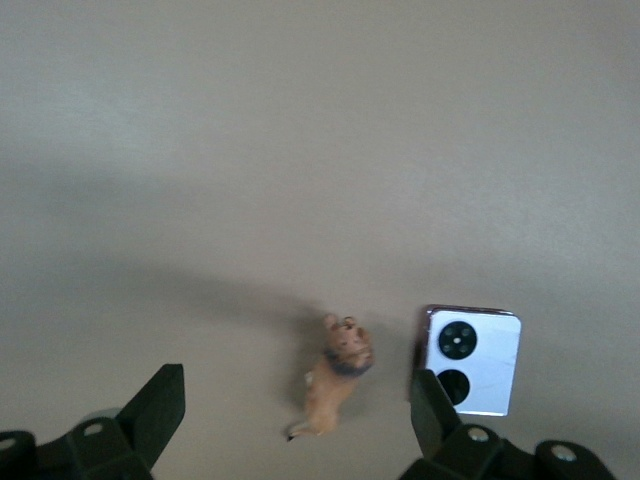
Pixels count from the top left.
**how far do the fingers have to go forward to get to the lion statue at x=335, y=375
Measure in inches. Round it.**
3 inches.

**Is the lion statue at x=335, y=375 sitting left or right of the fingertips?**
Right.

